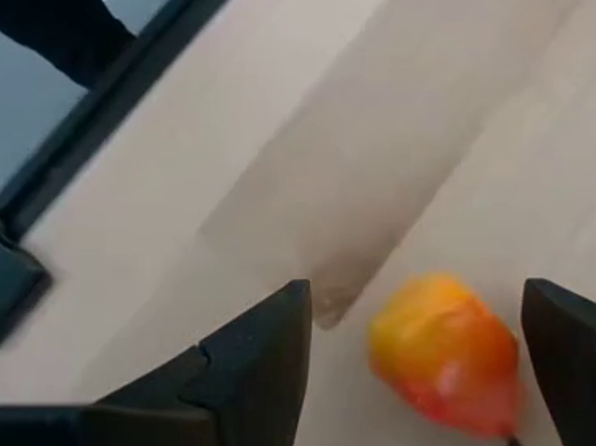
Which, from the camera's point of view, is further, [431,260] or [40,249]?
[40,249]

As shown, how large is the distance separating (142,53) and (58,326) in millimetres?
84

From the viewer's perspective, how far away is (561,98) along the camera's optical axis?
0.392ft

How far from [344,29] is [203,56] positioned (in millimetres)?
43

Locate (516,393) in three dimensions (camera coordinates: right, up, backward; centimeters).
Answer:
(4.2, -3.3, -9.6)

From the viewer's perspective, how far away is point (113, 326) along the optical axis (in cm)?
14.0

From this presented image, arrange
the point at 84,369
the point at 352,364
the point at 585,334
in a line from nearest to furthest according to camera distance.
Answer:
the point at 585,334 → the point at 352,364 → the point at 84,369

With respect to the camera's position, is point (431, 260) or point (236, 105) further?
point (236, 105)

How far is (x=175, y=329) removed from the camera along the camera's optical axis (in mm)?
134

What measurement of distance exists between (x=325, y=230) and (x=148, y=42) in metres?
0.086

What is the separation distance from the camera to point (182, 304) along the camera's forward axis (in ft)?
0.446

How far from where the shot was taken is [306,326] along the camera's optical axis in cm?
9.6

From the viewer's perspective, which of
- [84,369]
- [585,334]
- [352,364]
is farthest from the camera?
[84,369]

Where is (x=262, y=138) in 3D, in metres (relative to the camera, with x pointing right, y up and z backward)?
(-0.009, 0.023, -0.143)

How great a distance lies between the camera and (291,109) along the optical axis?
14.3cm

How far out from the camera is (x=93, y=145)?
0.530 ft

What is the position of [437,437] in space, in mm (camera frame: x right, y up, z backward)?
(30, -46, -108)

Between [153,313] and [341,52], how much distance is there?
8.6 cm

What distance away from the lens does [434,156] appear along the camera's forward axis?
0.126 m

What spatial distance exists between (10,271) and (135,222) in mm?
34

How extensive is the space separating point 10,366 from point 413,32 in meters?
0.140

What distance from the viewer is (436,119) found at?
129 mm

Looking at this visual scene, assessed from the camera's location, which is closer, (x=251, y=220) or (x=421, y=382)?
(x=421, y=382)
